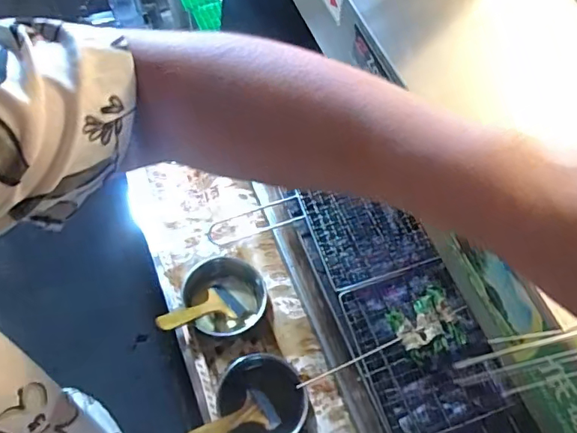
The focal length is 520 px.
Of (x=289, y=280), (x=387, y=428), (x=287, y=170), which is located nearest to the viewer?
(x=287, y=170)

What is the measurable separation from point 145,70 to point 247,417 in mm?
612

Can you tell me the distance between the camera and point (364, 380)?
0.661m

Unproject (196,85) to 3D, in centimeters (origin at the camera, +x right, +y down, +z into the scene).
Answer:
(-4.7, -6.8, 26.9)

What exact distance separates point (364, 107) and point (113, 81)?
0.131m

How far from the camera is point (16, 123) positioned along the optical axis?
0.242m

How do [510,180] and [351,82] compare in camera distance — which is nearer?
[510,180]

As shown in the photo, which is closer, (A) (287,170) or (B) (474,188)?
(B) (474,188)

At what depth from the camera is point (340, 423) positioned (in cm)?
78.9

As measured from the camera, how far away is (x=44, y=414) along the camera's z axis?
29.3cm

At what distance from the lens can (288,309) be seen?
0.865 meters

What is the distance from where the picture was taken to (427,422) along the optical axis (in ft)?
2.259

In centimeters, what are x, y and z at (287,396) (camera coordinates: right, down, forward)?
(-0.2, 35.7, 103.5)

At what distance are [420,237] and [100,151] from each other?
53.3 cm

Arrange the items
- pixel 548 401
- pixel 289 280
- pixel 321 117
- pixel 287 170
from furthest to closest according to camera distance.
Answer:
pixel 289 280, pixel 548 401, pixel 287 170, pixel 321 117

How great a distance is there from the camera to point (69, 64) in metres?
0.261

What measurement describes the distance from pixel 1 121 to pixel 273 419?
0.670 meters

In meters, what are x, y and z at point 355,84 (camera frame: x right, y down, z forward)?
(0.032, -0.063, 0.248)

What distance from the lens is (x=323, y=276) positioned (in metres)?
0.723

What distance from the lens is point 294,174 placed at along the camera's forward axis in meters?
0.283

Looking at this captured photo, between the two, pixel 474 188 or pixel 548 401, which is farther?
pixel 548 401

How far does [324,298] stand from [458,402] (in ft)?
0.768
